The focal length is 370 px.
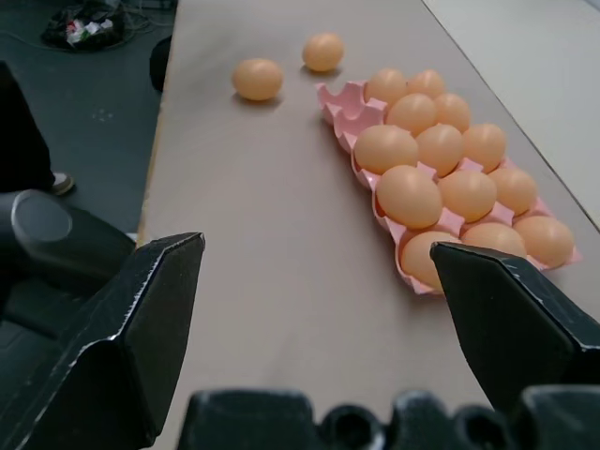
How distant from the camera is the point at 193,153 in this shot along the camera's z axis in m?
0.31

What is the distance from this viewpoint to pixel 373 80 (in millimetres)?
357

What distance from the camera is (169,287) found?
2.89 inches

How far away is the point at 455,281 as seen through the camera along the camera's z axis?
3.60 inches

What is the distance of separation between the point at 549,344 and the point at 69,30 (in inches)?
82.41

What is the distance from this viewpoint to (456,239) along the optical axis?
9.49 inches

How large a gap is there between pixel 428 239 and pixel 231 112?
0.731ft

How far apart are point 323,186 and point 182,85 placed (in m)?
0.19

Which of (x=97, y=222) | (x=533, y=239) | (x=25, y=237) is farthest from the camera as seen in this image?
(x=97, y=222)

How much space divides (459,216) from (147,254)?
242 mm

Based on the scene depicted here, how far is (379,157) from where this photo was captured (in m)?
0.28

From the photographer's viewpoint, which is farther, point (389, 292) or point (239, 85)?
point (239, 85)

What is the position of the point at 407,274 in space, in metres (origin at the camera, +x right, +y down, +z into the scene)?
(0.073, 0.033, 0.241)

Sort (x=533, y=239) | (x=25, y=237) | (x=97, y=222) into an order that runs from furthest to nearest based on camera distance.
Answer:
(x=97, y=222) → (x=25, y=237) → (x=533, y=239)

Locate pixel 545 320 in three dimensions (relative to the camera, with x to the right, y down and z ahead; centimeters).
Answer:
(4.2, 1.6, 6.2)

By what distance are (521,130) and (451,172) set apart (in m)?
0.17

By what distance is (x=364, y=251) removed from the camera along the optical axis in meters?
0.27

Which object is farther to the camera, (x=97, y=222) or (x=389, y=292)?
(x=97, y=222)

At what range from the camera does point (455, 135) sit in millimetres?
296

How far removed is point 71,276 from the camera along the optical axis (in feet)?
1.37

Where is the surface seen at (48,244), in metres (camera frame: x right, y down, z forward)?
(-0.267, 0.023, 0.392)

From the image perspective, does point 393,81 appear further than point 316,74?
No

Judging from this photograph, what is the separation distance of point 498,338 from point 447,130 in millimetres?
257
